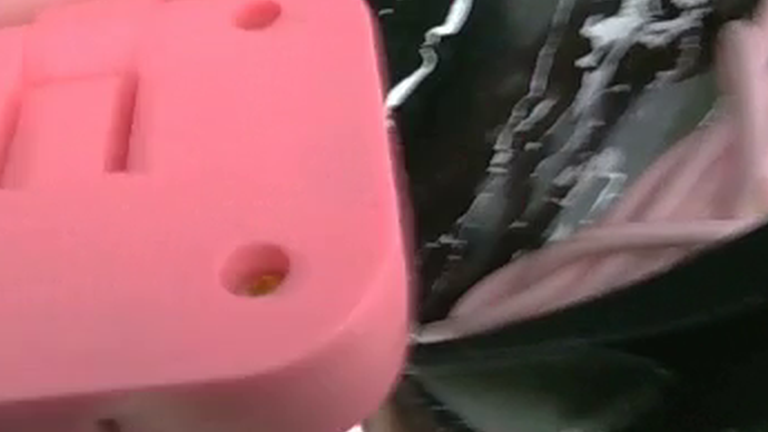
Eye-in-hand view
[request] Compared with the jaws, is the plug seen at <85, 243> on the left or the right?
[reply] My answer: left.
